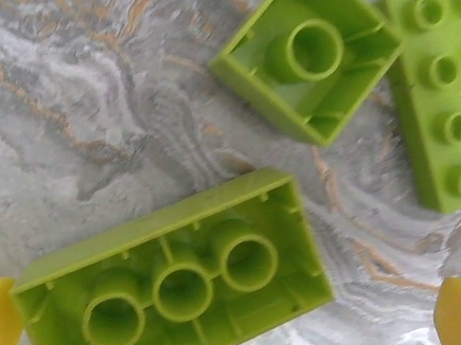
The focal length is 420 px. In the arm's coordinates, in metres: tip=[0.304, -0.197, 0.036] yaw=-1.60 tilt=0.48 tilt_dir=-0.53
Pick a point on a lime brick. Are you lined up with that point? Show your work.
Lime brick: at (143, 301)
Going straight down, the gripper lands at: (222, 292)
Offset right in the image ≈ -0.019 m
Offset up in the image ≈ 0.001 m
Image right, in the arm's axes = (cos(yaw), sin(yaw)) = (cos(-1.60), sin(-1.60)) = (-0.029, -1.000)
Image up, in the arm's axes = (-sin(yaw), cos(yaw)) = (1.000, -0.029)
Move = offset right × image right + offset up × image up = -0.019 × (-0.029, -1.000) + 0.001 × (1.000, -0.029) = (0.002, 0.019) m
Target = tip + move = (0.304, -0.197) + (0.002, 0.019) = (0.306, -0.178) m
Length of the move = √(0.002² + 0.019²) = 0.019 m
Lined up (within 0.02 m)? 0.019 < 0.02, so yes
